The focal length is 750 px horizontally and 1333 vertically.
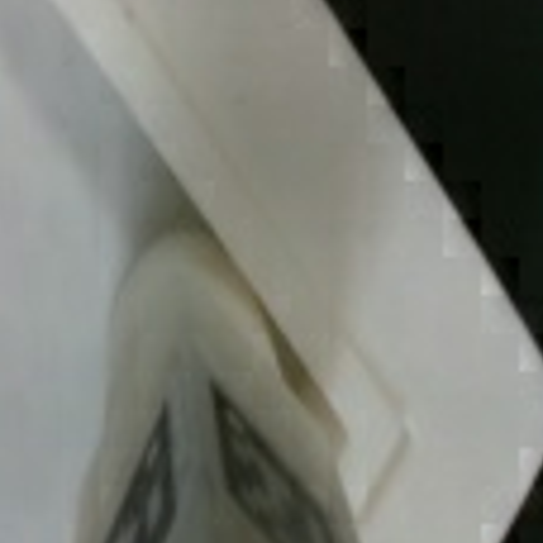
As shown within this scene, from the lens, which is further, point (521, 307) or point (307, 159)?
point (521, 307)

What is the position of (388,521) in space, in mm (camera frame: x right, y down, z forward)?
(21, 25, 138)

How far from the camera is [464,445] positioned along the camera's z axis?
0.455 ft

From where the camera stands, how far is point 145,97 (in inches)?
4.76

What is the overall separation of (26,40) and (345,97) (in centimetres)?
6.2

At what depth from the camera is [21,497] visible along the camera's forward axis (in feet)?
0.507

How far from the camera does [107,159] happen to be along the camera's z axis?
0.482 feet

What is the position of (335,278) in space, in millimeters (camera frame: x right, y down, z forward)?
(11, 1, 130)

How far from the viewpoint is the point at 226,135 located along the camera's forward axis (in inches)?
4.88

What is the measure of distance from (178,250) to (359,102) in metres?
0.036

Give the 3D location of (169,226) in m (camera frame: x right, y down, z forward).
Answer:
(-0.021, -0.005, 0.150)

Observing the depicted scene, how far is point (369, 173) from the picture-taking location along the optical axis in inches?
5.06

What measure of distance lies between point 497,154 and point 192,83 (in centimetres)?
7.0

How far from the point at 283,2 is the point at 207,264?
0.097 feet

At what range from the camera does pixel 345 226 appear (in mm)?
129

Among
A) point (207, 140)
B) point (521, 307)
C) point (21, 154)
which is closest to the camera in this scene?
point (207, 140)

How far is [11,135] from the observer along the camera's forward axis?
0.143m

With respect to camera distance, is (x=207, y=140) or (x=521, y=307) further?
(x=521, y=307)

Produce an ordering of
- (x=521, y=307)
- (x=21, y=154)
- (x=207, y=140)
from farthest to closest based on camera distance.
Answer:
(x=521, y=307), (x=21, y=154), (x=207, y=140)

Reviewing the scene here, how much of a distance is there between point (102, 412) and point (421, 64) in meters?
0.076

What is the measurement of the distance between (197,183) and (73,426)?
0.161 ft

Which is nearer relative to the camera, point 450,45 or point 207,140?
point 207,140

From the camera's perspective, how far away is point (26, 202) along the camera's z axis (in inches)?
5.74
